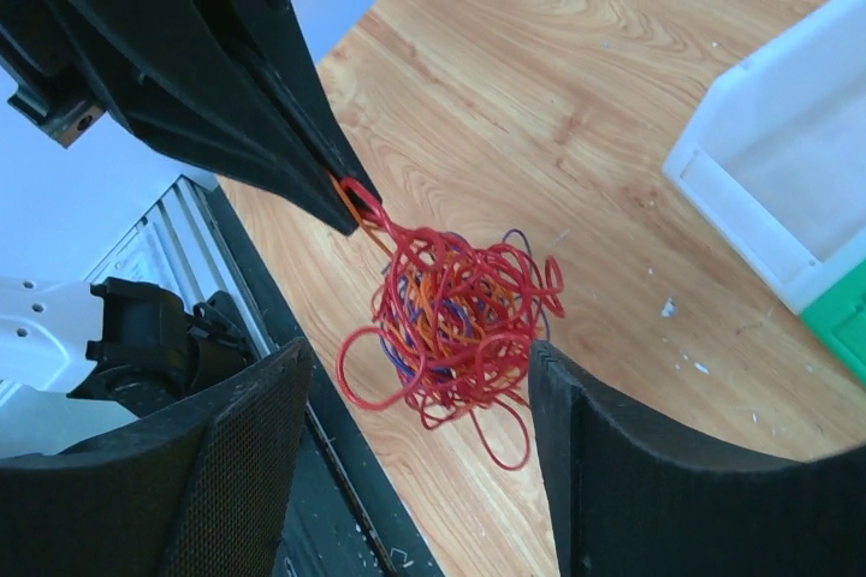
Can you tell me the distance from the gripper's fingers to the white plastic bin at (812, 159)?
A: 12 inches B: 8 inches C: 5 inches D: 20 inches
Answer: A
